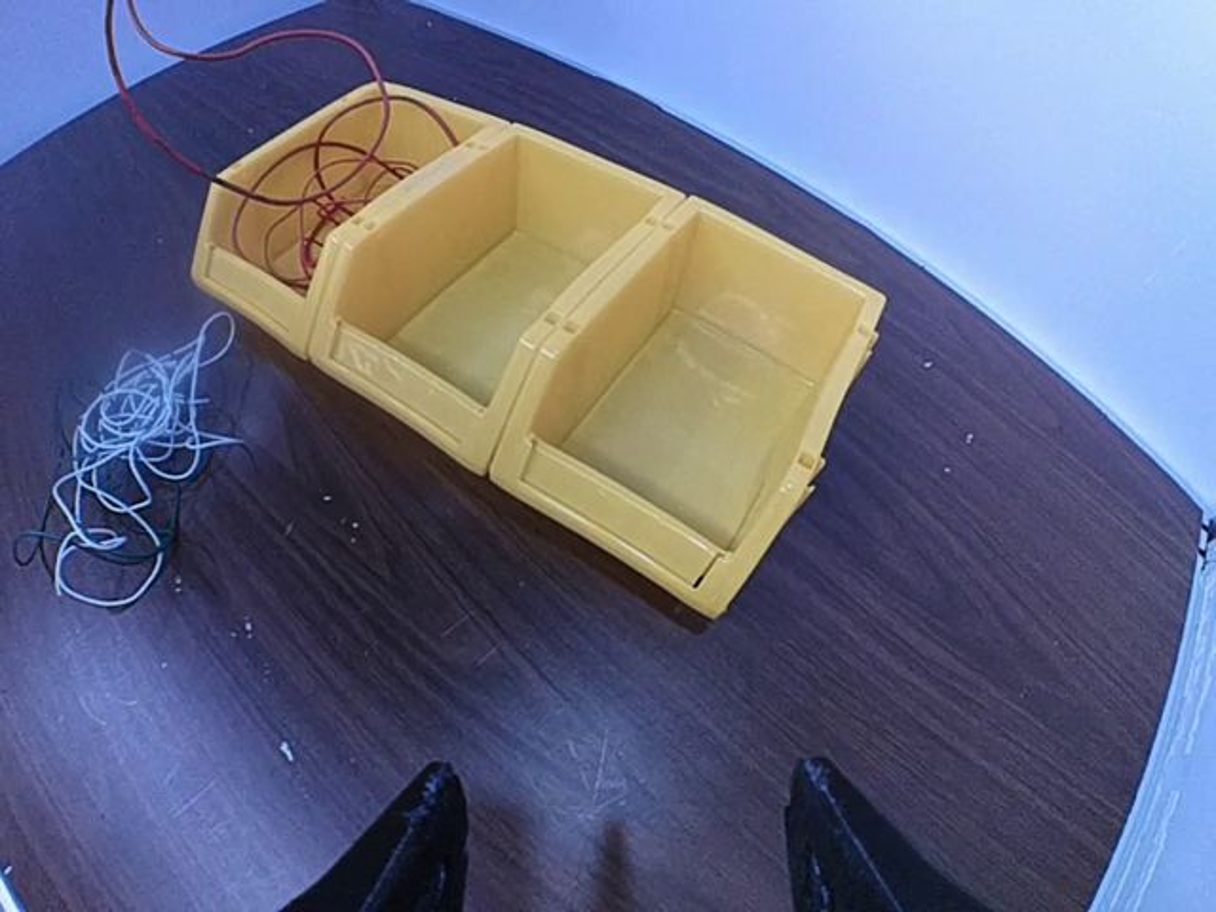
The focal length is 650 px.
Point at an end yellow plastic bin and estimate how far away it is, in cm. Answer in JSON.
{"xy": [677, 407], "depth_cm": 35.0}
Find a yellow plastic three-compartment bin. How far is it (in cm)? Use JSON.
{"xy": [605, 318], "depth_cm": 28.4}
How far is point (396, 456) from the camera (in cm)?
31.6
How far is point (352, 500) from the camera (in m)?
0.300
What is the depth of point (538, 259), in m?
0.397
